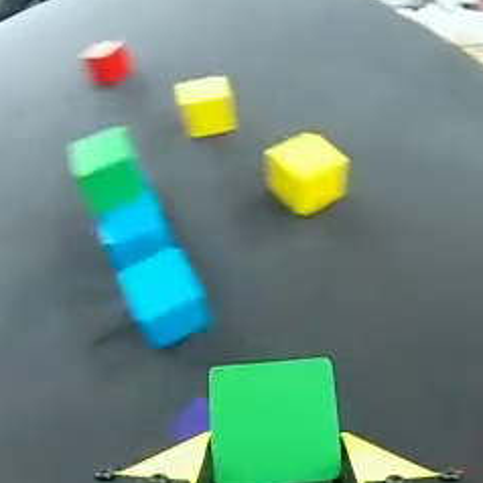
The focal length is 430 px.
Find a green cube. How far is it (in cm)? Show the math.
Pixel: (274, 423)
Edge pixels: (210, 430), (337, 419)
Size in the image = sqrt((337 - 210)^2 + (430 - 419)^2) = 127 px
True size: about 3.1 cm
Depth = focal length * true size / size in the image = 430 * 3.1 / 127 = 10.5 cm
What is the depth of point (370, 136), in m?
0.285
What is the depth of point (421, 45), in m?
0.365
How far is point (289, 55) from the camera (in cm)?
35.4
